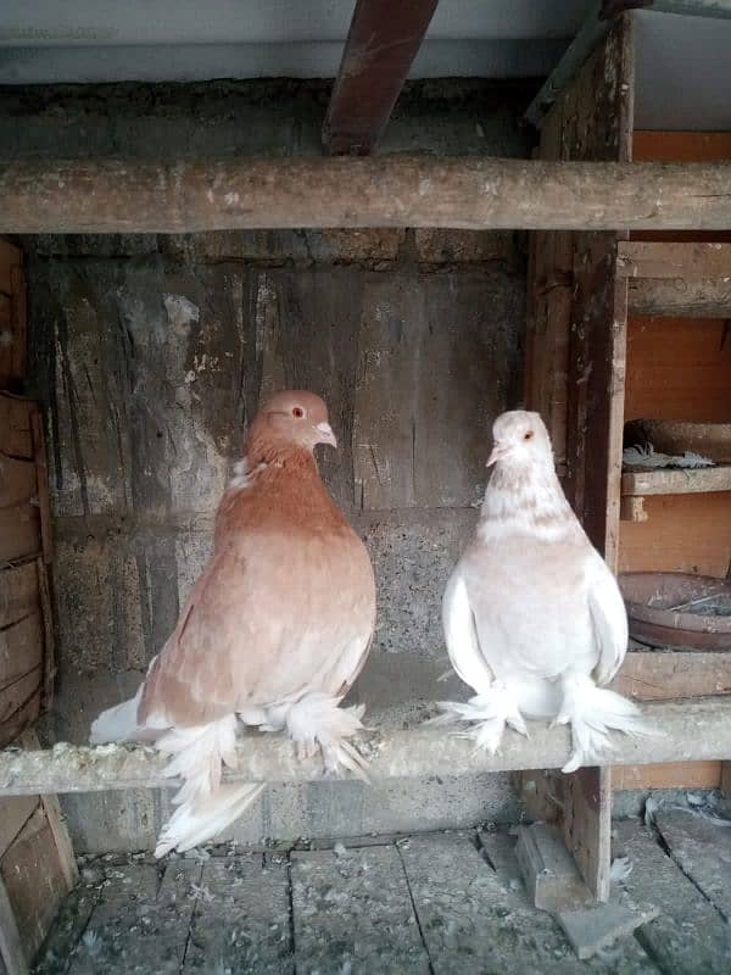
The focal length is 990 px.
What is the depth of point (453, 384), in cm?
89.9
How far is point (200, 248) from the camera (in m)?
0.87
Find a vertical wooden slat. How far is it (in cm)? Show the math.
Pixel: (581, 386)
Edges: (593, 892), (618, 21)
Apparent size = √((618 − 593)² + (892 − 21)²) = 871 px
Physical size ≈ 68.0 cm
Distance from the camera = focal length × physical size / apparent size = 990 × 68.0 / 871 = 77.3 cm
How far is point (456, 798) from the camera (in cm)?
95.1
